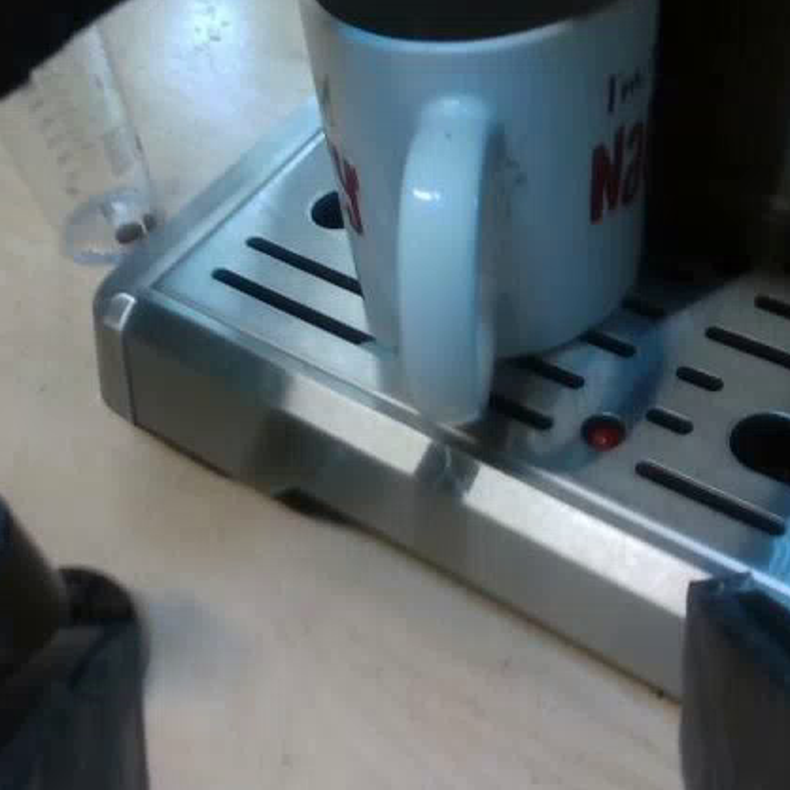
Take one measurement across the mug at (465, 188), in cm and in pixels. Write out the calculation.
Physical span ≈ 7.6 cm
Edge pixels: (339, 188), (645, 188)
Apparent span = 645 − 339 = 306 px
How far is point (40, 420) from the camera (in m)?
0.388
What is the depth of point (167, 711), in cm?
31.5
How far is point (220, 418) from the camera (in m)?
0.329
